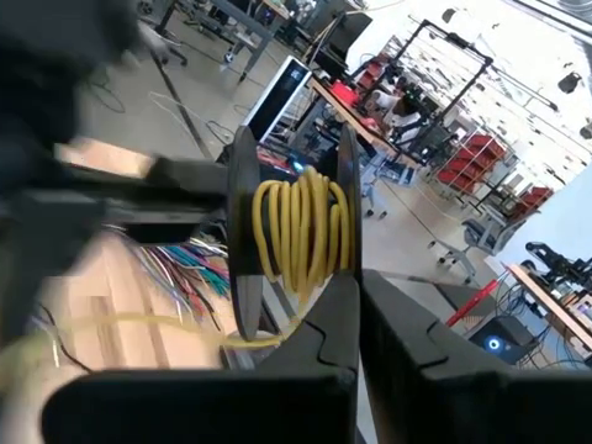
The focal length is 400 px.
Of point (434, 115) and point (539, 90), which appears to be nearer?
point (434, 115)

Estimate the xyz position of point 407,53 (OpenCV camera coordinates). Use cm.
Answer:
(106.1, -159.6, 370.9)

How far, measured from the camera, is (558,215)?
153.10 inches

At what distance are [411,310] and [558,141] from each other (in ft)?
16.98

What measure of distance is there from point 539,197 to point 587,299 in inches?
73.44

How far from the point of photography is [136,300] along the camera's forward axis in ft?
1.51

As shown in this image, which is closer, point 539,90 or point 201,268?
point 201,268

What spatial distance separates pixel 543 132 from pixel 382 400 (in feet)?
16.98

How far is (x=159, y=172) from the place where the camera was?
173mm

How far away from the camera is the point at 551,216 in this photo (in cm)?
393.1

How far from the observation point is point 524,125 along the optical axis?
4.39 m

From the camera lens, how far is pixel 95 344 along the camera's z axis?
0.39 metres

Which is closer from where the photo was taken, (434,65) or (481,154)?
(434,65)

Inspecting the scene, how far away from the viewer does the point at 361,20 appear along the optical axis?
146.69 inches

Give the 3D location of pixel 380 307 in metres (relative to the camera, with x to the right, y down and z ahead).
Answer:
(0.017, 0.017, 0.077)

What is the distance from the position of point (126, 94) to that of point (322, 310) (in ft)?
10.24

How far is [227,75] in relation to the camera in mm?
4521

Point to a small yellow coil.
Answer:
(300,234)
